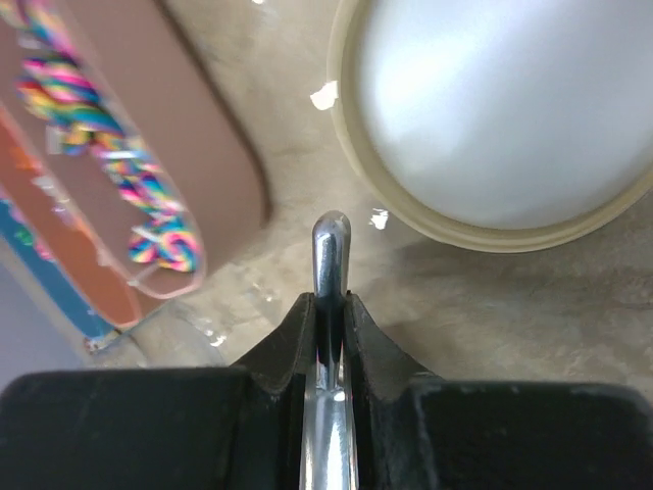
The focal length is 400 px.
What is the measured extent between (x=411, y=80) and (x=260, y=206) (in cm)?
8.4

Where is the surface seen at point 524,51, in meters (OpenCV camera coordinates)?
(0.044, -0.047, 0.093)

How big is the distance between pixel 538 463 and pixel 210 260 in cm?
13.9

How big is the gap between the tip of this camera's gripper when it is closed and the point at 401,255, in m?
0.031

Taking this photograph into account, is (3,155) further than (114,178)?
Yes

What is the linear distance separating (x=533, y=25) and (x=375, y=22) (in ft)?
0.129

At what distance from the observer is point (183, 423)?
0.031m

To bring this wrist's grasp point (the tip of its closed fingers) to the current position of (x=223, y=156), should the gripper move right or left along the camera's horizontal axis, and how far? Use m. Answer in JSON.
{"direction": "left", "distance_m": 0.040}

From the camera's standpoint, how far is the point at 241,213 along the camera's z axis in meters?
0.159

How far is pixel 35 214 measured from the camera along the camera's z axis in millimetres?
268

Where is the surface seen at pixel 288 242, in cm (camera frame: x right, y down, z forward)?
(-2.1, -0.4, 18.5)

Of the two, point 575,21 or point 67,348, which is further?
point 67,348

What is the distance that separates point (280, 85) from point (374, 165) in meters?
0.047

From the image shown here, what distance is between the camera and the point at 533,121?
3.92 inches

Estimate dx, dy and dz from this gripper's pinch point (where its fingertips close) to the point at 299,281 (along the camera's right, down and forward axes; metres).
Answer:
(-0.016, -0.003, 0.047)

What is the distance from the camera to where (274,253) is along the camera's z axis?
0.644ft

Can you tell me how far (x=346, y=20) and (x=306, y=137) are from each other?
0.044 metres

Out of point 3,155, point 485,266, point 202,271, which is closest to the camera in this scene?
point 485,266

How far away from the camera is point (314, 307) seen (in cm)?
12.5

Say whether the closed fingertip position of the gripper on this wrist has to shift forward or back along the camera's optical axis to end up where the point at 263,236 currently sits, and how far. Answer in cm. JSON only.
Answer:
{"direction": "forward", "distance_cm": 4.4}

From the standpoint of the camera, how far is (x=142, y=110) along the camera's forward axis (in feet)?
0.436

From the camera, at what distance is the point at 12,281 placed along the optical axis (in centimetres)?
69.3

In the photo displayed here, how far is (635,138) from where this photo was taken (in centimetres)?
8.9

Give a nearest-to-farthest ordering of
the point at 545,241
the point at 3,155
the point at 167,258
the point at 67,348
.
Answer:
1. the point at 545,241
2. the point at 167,258
3. the point at 3,155
4. the point at 67,348

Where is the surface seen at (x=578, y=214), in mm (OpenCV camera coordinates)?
(64, -9, 104)

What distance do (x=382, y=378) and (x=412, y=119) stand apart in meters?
0.076
